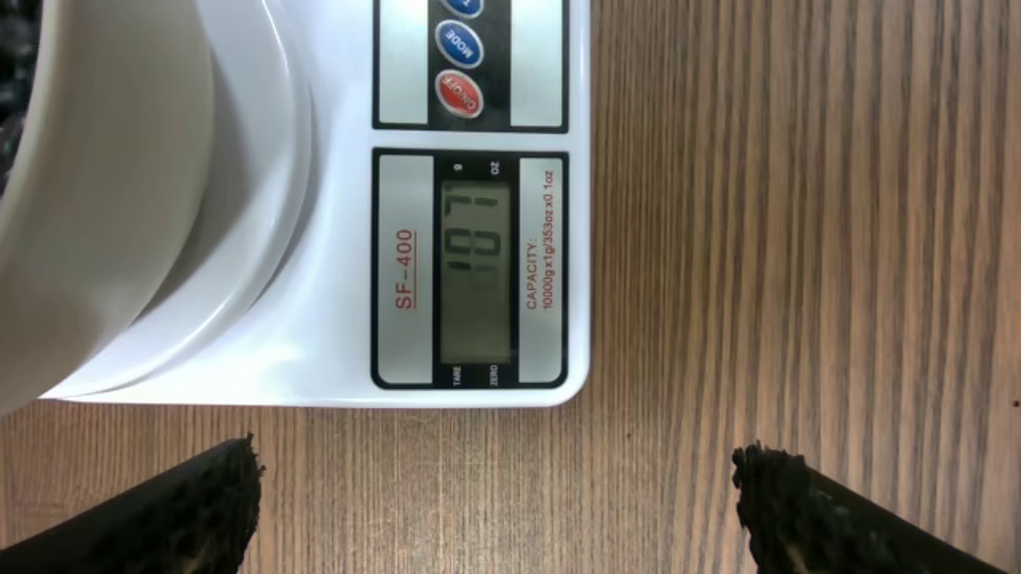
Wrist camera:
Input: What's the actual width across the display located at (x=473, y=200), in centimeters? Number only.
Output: 1.9
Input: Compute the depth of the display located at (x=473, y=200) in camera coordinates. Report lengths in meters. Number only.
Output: 0.147
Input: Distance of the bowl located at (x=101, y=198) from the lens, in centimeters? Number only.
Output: 7.3
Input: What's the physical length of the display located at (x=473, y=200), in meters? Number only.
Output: 0.051
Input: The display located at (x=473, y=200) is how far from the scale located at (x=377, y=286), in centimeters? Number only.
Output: 3.6
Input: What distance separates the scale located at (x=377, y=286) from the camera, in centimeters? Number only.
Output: 14.6
